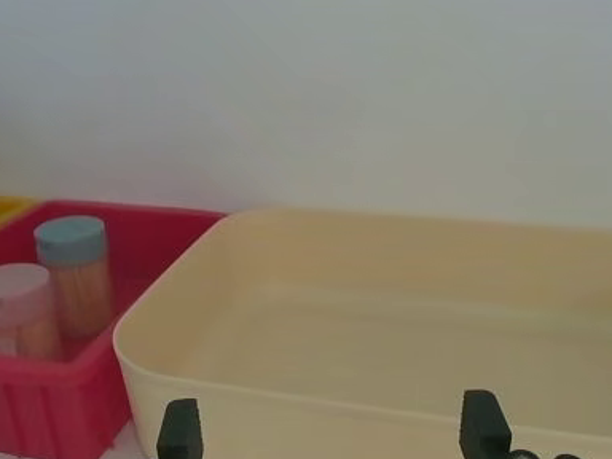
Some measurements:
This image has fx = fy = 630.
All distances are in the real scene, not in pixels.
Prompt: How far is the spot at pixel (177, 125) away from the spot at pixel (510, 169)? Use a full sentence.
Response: In the real scene, the spot at pixel (177, 125) and the spot at pixel (510, 169) are separated by 257 millimeters, point to point.

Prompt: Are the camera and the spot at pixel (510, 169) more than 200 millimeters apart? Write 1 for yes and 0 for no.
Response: 1

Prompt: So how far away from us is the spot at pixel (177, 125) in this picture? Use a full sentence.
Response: Seen from the camera, the spot at pixel (177, 125) lies at a depth of 508 millimeters.

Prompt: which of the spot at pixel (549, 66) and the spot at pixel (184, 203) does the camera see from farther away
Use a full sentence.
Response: For the spot at pixel (549, 66) versus the spot at pixel (184, 203), the deeper object is the spot at pixel (184, 203).

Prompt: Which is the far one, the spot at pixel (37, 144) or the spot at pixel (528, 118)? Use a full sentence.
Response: When the spot at pixel (37, 144) and the spot at pixel (528, 118) are compared by camera distance, the farther is the spot at pixel (37, 144).

